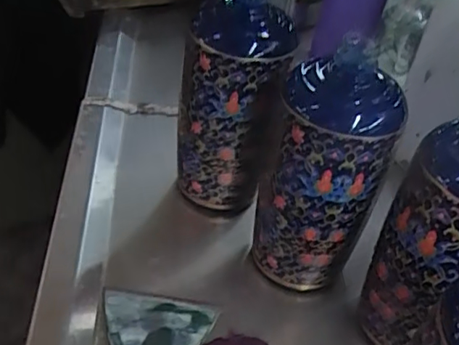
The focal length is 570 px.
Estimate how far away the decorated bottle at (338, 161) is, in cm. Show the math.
Edges: (361, 35), (297, 291)
True span ~ 18.4 cm
Apparent span = sqrt((361 - 297)**2 + (291 - 35)**2) = 264 px
Distance from the camera = focal length * true span / apparent span = 570 * 18.4 / 264 = 39.7 cm
